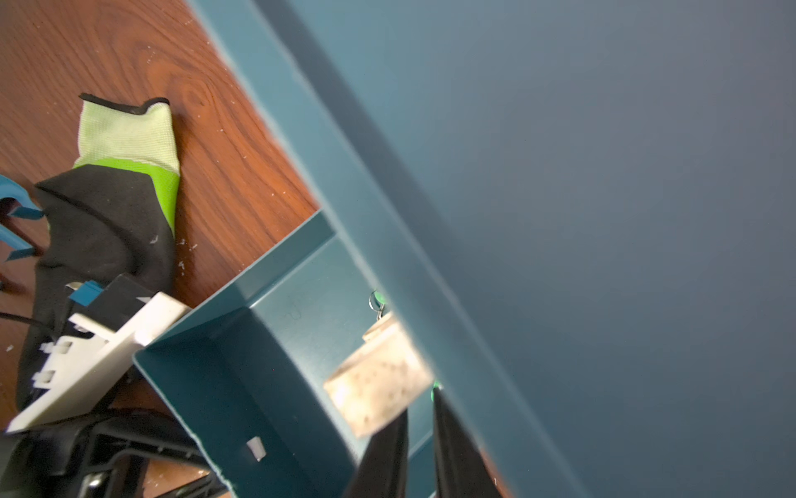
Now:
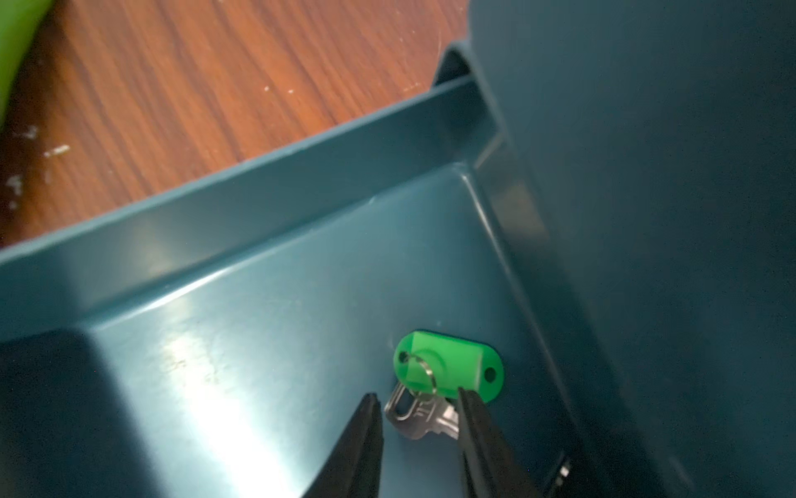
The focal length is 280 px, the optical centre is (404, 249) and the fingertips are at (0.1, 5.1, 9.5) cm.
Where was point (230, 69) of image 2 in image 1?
[254, 189]
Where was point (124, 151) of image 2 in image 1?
[218, 240]
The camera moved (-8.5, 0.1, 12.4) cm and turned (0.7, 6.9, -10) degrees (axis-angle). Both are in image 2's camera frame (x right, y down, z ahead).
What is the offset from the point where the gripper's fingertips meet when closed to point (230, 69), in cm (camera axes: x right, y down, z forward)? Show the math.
In image 1: (254, 189)
Lens distortion: small
Corrected for the turn = (254, 189) rotated by (-0.7, -6.9, 10) degrees = (222, 158)
Parallax in y = 158 - 69 = 89 px
Pixels from centre = 158 - 249 = -91 px
Depth = (focal length * move down - pixels from centre * move ahead) / parallax = (280 * 0.1 - (-91) * 12.4) / 89 = (28 - (-1128.4)) / 89 = 1156.4 / 89 = 13.0 cm
Right of the camera ~ -8.2 cm
Down from the camera ~ -7.9 cm
From the fingertips = (right, down, depth) - fingertips = (-8.2, -7.9, 13.0) - (0.1, 5.1, 9.5) = (-8.3, -13.0, 3.5) cm
Is that point where the fingertips would close? no
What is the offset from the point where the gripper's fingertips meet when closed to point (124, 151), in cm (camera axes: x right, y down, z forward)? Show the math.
In image 1: (218, 240)
Lens distortion: small, but non-square pixels can throw off triangulation
Depth by eye ~ 11.7 cm
Right of the camera ~ -11.8 cm
Down from the camera ~ -3.9 cm
From the fingertips = (right, down, depth) - fingertips = (-11.8, -3.9, 11.7) - (0.1, 5.1, 9.5) = (-11.9, -9.0, 2.2) cm
Is that point where the fingertips would close? no
